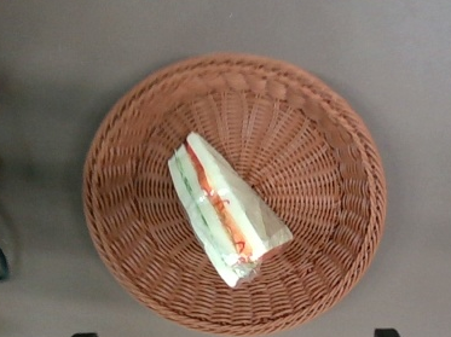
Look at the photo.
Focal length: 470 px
Q1. Along the viewing direction, how far away is the basket in cm? A rough figure will do. Digits only.
A1. 47

Q2. Can you tell whether the basket is broader than 20 cm?
A2. Yes

